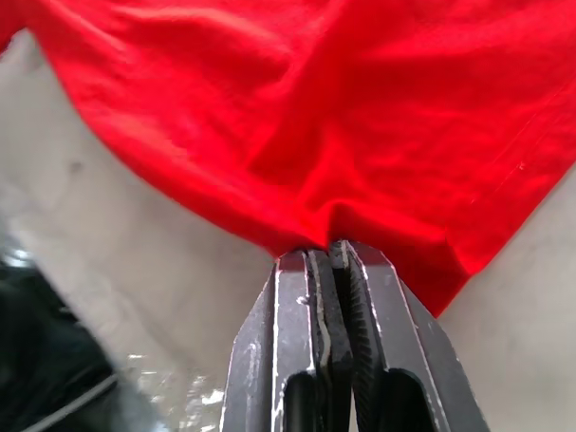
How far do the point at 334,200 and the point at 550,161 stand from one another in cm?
6.0

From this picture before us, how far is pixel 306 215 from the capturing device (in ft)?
0.339

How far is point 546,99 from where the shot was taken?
10.1 centimetres

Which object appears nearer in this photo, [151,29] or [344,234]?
[344,234]

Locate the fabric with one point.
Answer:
(317, 201)

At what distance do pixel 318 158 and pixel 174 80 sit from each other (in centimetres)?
7.5

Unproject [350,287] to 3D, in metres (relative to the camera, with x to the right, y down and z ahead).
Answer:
(0.013, 0.015, 0.078)

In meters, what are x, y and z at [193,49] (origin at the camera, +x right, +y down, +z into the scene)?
(-0.038, -0.067, 0.149)

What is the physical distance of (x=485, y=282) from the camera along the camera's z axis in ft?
0.349

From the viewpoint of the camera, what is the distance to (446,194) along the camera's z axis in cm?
10.2

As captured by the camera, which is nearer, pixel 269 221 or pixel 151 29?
pixel 269 221

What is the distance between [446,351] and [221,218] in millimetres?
66

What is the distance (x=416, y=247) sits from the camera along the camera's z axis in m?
0.095

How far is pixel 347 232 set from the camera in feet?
0.323

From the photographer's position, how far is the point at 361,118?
0.115 m

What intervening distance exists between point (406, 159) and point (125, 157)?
9.3 cm

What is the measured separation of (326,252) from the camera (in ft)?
0.285
